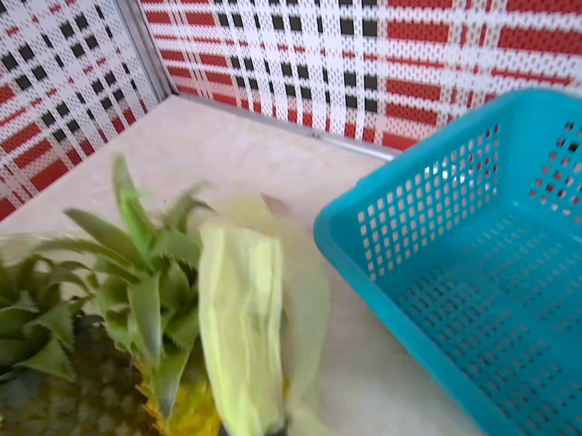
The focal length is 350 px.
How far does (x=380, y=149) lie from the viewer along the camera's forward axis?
540mm

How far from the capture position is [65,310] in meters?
0.196

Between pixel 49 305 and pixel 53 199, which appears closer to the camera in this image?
pixel 49 305

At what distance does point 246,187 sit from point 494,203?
292 mm

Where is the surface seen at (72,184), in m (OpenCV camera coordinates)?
(-0.382, -0.056, 0.572)

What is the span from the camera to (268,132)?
576mm

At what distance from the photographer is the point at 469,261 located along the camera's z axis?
37.2 cm

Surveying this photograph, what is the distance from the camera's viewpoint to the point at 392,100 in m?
0.500

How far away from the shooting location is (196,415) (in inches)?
7.78

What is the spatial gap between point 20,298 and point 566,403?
377mm

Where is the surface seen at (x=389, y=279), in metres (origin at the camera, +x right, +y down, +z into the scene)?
(0.093, 0.056, 0.359)

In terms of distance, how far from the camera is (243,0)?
0.520 meters

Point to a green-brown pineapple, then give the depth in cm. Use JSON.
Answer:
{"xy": [72, 434], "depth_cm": 20.0}

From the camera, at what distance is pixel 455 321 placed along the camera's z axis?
334 millimetres

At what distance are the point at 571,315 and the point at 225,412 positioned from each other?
0.351 m

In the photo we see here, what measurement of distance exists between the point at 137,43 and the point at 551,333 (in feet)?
2.489

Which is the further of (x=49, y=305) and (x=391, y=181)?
(x=391, y=181)

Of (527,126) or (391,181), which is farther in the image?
(527,126)
